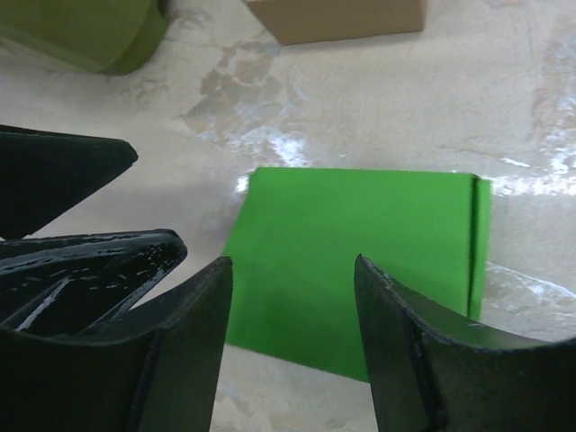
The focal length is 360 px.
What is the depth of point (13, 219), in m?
0.167
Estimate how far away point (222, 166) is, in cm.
25.3
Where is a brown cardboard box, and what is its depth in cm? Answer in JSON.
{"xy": [297, 22], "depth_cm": 20.4}
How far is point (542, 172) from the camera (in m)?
0.177
